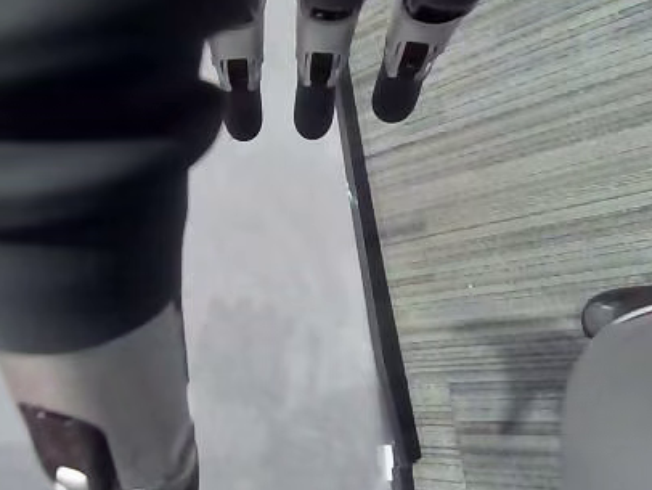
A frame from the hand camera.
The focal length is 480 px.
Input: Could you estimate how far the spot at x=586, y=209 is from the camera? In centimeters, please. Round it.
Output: Looks like 59 cm.
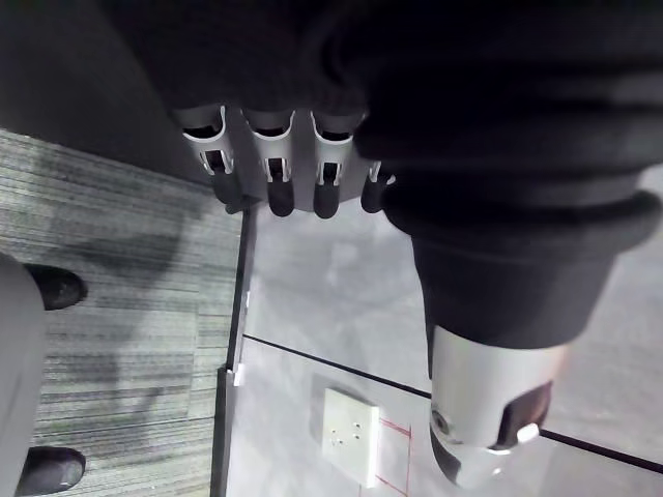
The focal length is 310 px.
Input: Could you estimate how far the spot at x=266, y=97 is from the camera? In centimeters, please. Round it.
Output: Looks like 8 cm.
